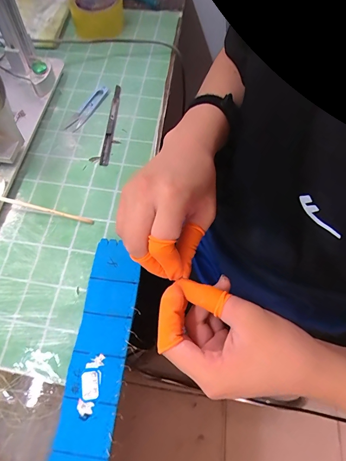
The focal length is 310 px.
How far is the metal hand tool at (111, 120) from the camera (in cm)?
49.2
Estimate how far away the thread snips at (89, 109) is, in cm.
50.4
